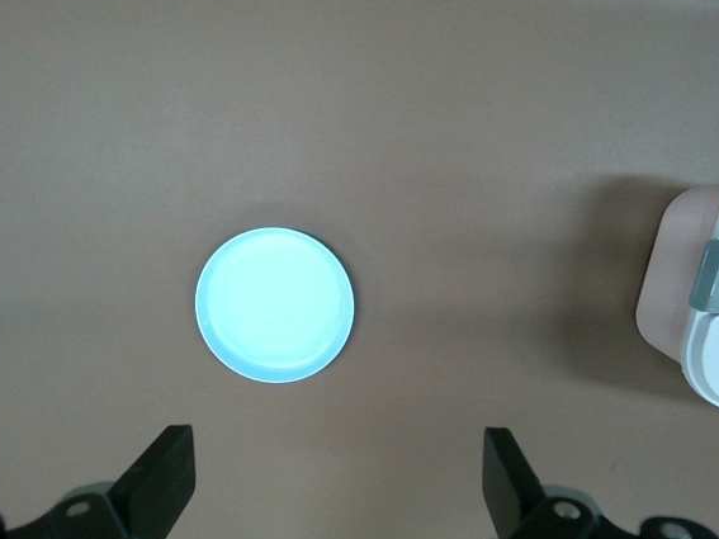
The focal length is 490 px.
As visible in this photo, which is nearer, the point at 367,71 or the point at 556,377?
the point at 367,71

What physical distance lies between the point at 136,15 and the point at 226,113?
145 millimetres

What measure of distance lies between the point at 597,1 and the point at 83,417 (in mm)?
790

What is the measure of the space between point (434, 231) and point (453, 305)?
3.63 inches

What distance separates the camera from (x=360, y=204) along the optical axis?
578mm

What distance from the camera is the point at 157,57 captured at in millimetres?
559

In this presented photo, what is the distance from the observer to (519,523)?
0.113 m

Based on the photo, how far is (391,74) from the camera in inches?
21.90

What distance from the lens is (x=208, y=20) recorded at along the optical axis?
55.2cm

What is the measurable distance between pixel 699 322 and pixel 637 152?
223mm

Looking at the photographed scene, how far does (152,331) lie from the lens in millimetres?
605

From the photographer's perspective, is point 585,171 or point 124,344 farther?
point 124,344

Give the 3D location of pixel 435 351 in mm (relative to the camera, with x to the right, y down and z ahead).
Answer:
(93, 101, 601)

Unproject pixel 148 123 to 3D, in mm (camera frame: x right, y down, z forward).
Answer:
(-243, -168, 569)

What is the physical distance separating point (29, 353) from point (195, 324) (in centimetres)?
21.3

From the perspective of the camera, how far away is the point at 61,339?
23.95 inches

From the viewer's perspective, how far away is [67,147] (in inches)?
22.64

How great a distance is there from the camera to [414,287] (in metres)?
0.591

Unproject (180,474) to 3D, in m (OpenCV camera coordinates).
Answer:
(-0.052, 0.060, 0.143)

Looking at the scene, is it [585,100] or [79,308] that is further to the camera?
[79,308]

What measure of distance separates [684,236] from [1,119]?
76.5 cm
